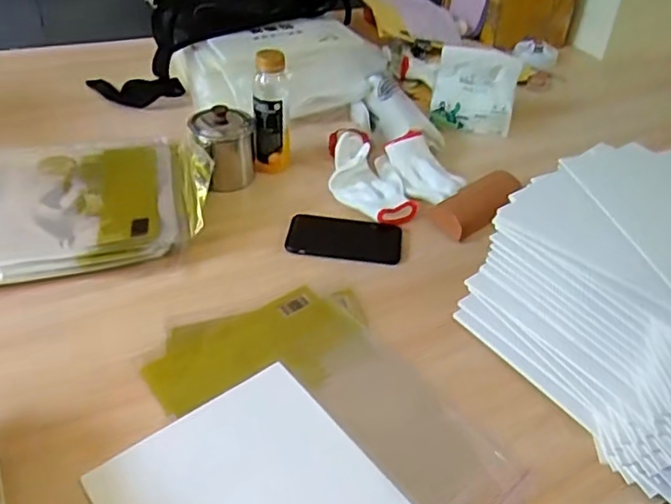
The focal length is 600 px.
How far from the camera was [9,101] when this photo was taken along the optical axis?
1011mm

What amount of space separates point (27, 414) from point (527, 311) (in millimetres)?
498

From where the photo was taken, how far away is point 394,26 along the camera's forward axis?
1138 mm

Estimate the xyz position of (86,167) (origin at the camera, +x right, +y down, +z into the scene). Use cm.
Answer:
(-33.3, -11.3, 82.8)

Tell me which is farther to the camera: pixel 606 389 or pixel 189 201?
pixel 189 201

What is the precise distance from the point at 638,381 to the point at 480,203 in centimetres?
32.9

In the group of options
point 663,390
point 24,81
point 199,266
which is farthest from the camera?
point 24,81

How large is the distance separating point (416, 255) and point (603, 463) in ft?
1.093

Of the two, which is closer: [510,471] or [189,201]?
[510,471]

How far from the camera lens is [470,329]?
677 millimetres

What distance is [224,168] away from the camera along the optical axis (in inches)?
33.29

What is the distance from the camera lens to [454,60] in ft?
3.214

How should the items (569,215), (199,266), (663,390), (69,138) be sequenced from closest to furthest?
(663,390), (569,215), (199,266), (69,138)

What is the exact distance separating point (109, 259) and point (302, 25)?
56.9cm

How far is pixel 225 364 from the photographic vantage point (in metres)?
0.645

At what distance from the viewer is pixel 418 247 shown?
2.588ft

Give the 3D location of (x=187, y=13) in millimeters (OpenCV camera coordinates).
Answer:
(-240, -388, 995)

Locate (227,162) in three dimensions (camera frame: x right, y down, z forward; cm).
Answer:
(-15.0, -12.4, 84.4)

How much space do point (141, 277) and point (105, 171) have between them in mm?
186

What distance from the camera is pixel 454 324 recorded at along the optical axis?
692 mm

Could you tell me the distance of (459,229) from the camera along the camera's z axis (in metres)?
0.787

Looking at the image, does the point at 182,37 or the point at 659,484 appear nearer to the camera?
the point at 659,484

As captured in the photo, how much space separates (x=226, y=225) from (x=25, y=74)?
0.578 metres
